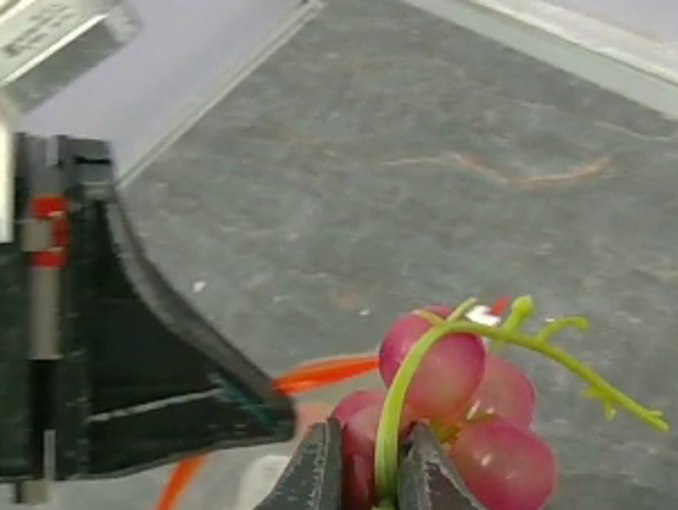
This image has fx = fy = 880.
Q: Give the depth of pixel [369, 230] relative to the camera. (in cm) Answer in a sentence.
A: Pixel [369, 230] sits 68.4 centimeters from the camera.
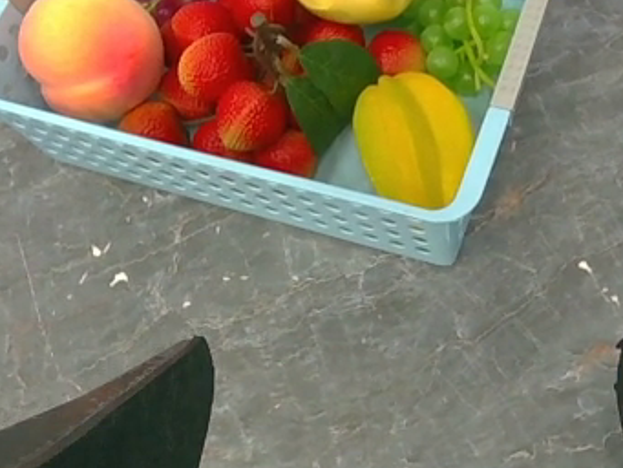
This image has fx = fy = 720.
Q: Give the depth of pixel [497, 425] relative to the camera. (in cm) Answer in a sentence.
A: Pixel [497, 425] sits 35.3 centimeters from the camera.
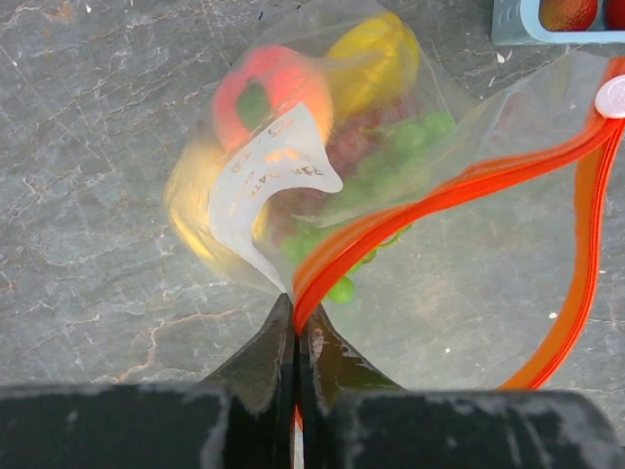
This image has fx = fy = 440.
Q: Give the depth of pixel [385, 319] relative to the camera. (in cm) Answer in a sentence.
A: Pixel [385, 319] sits 39.4 centimeters from the camera.
